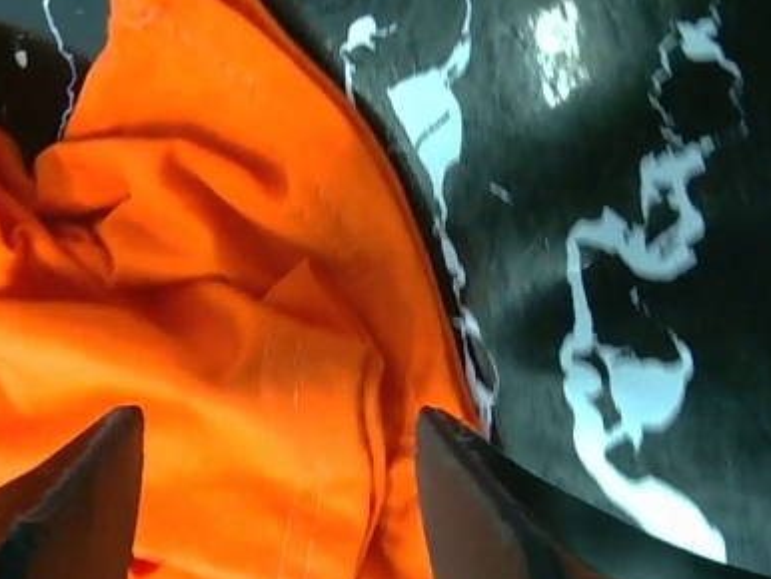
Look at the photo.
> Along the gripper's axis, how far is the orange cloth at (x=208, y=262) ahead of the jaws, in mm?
40 mm ahead.
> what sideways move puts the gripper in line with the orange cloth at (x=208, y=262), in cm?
1.5 cm to the left or so.
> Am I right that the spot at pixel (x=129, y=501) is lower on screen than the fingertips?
Yes.
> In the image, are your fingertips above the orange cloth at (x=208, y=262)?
No.
